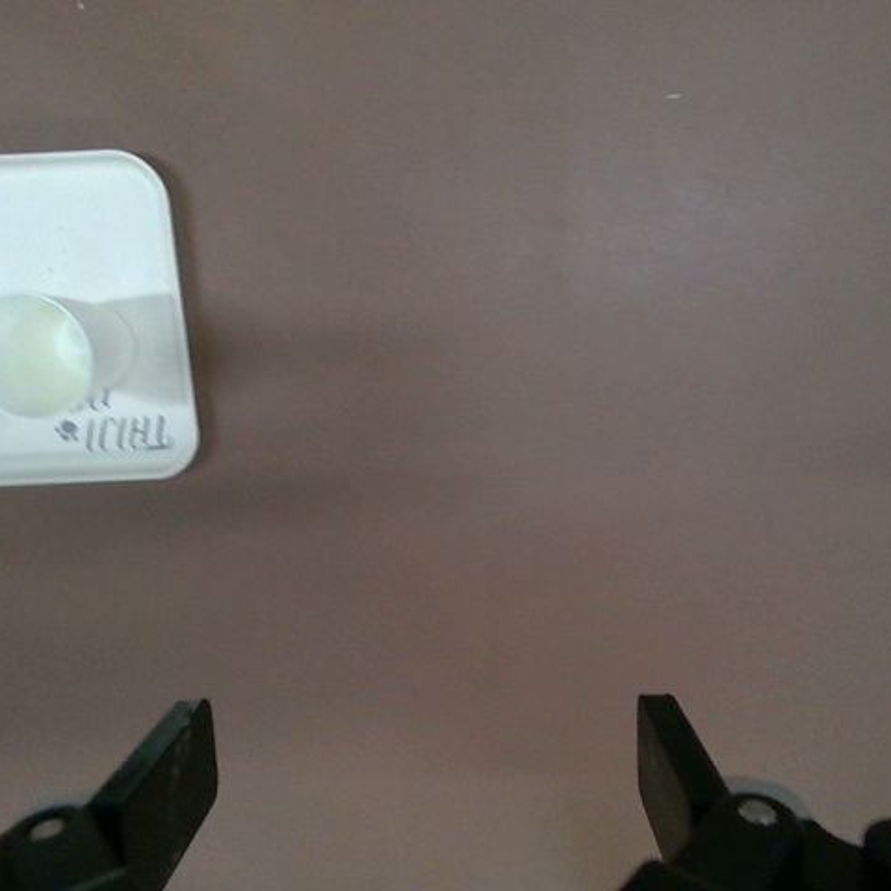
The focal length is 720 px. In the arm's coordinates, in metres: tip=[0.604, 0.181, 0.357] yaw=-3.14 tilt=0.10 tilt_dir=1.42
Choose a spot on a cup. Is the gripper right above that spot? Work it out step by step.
Cup: at (30, 355)
Where the gripper would land: (461, 424)
Gap right in the image ~ -0.276 m
Gap up in the image ~ 0.056 m
Image right, in the arm's axes = (cos(yaw), sin(yaw)) = (cos(-3.14), sin(-3.14)) = (-1.000, -0.002)
Image up, in the arm's axes = (-sin(yaw), cos(yaw)) = (0.002, -1.000)
Move = gap right * image right + gap up * image up = -0.276 * (-1.000, -0.002) + 0.056 * (0.002, -1.000) = (0.276, -0.055) m
Target = tip + move = (0.604, 0.181) + (0.276, -0.055) = (0.880, 0.126) m
Distance to move = sqrt(0.276**2 + (-0.055)**2) = 0.281 m
Lined up (within 0.02 m)? 0.281 >= 0.02, so no
